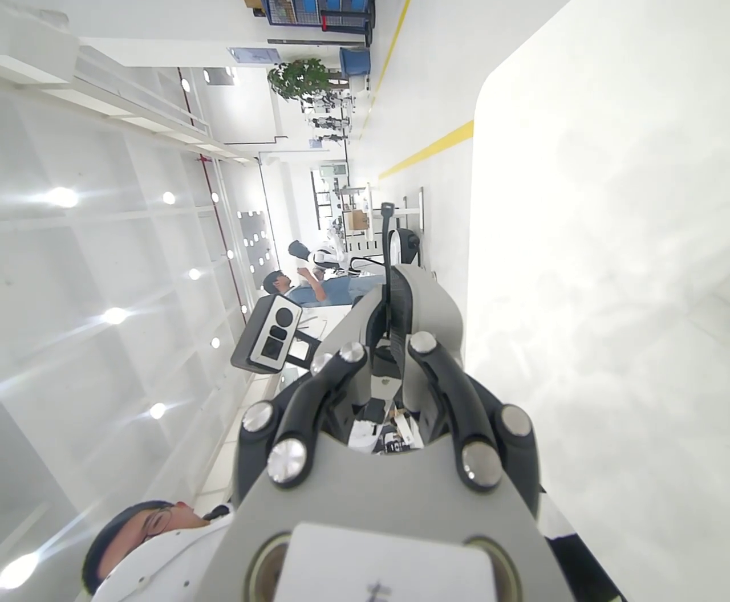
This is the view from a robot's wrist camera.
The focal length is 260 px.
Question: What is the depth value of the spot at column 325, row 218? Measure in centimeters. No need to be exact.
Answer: Depth: 714 cm.

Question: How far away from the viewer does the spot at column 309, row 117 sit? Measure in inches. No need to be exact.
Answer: Around 247 in.

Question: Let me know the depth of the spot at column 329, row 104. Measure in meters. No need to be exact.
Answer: It's 5.75 m away.

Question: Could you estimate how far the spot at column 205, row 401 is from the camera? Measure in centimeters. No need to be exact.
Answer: I'd say 521 cm.

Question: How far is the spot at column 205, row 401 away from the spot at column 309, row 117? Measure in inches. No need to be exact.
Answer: 270 in or so.

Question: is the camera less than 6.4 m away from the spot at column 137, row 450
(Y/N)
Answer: Y

